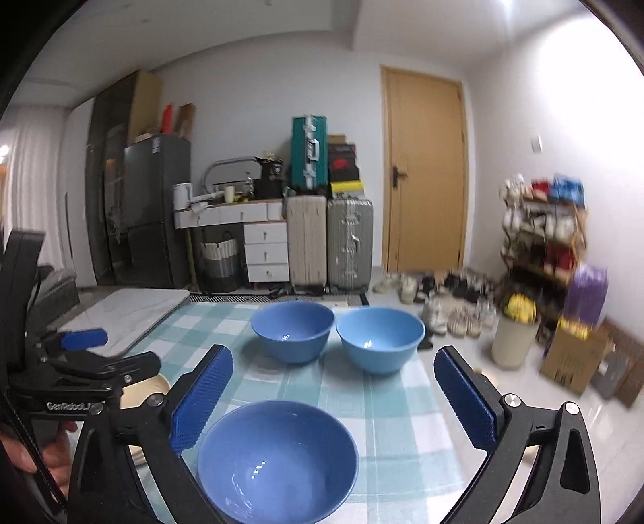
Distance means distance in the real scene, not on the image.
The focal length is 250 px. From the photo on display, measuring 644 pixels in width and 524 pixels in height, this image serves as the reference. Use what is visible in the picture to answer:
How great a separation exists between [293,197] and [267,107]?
43.79 inches

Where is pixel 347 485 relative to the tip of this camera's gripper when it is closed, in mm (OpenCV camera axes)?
(13, 153, 39)

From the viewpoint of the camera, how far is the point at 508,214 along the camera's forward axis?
1367 millimetres

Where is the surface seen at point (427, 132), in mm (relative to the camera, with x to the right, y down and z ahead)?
(941, -1464, 2020)

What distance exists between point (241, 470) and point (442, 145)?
8.946 feet

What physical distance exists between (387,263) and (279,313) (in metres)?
2.048

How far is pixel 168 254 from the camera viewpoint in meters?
1.821

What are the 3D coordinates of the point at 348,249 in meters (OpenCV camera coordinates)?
(0.118, -0.231, 1.871)

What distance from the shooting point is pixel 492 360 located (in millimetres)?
1066

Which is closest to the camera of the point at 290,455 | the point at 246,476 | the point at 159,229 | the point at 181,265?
the point at 246,476

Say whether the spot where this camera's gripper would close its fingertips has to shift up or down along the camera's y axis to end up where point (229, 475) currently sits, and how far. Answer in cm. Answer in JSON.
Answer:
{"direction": "down", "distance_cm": 18.8}

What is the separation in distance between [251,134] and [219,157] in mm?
402

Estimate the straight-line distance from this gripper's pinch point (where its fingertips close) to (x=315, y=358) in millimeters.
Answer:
393

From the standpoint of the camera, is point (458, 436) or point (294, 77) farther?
point (294, 77)

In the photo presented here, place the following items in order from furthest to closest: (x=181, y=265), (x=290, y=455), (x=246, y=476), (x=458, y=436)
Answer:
(x=181, y=265) → (x=458, y=436) → (x=290, y=455) → (x=246, y=476)

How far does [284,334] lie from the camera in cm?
54.0

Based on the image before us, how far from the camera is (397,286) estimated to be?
2.008 meters

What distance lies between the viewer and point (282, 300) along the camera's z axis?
184.8cm

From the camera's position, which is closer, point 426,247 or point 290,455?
point 290,455

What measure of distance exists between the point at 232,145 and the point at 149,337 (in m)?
2.155

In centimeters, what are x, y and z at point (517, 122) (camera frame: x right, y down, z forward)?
(151.7, -129.6, 128.6)

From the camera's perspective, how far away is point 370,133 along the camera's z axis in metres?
2.034

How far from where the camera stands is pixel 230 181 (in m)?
2.089

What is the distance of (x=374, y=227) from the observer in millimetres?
2337

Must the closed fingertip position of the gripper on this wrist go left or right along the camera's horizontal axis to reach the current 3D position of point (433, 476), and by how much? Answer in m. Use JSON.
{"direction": "right", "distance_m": 0.131}

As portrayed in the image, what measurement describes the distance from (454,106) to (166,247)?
315.1 cm

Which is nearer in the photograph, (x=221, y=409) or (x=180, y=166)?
(x=221, y=409)
